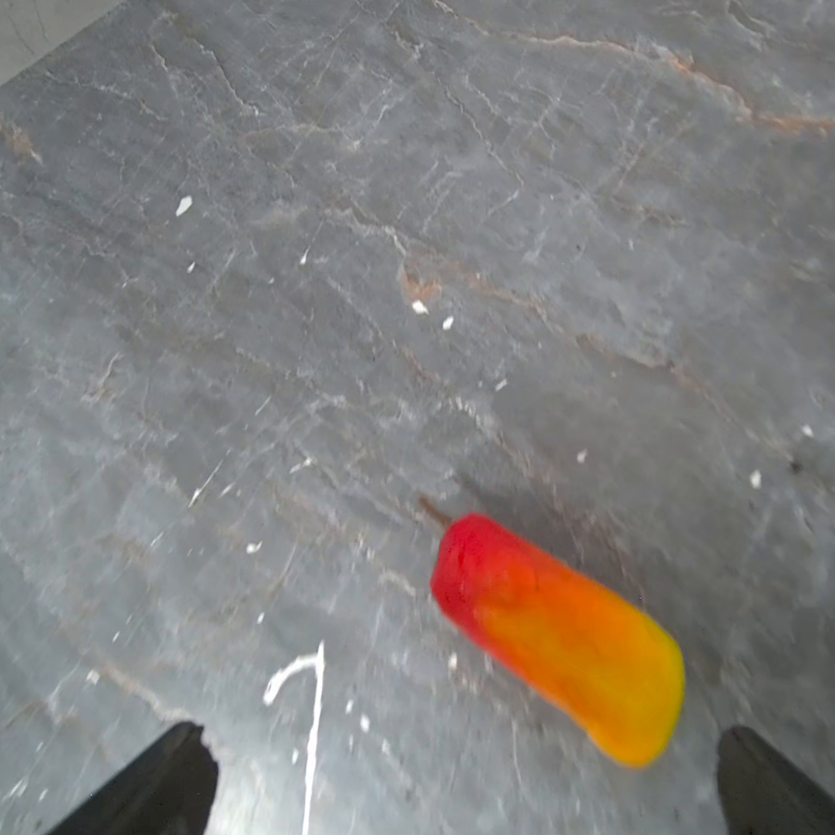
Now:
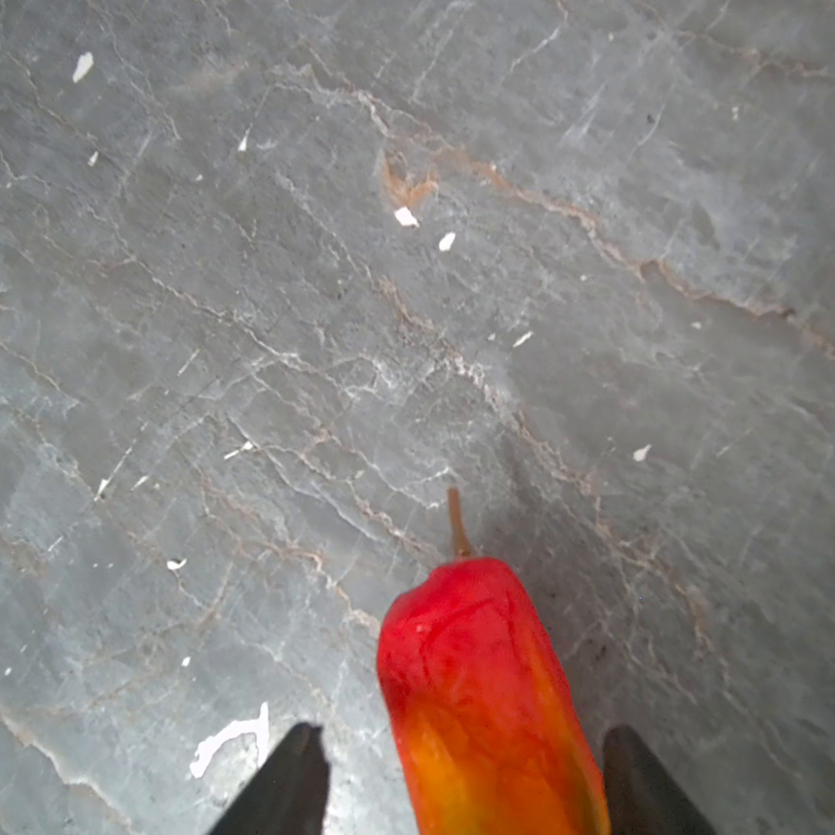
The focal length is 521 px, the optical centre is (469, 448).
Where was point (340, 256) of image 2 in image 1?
[374, 332]
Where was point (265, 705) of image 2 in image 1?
[321, 645]
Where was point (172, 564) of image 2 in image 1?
[250, 548]
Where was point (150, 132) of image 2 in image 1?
[234, 250]
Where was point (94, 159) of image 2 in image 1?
[191, 268]
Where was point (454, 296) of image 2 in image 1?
[453, 358]
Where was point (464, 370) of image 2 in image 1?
[461, 406]
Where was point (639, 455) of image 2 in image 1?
[580, 457]
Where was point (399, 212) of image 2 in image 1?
[415, 304]
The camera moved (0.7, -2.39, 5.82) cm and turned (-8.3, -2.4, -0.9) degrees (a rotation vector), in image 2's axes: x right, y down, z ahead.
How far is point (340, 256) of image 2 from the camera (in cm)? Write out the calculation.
Match in image 1: (374, 332)
Lens distortion: small, but non-square pixels can throw off triangulation
Estimated depth ~ 14.3 cm
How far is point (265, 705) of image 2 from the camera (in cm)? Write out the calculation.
Match in image 1: (321, 645)
Lens distortion: small, but non-square pixels can throw off triangulation
Estimated depth ~ 13.1 cm
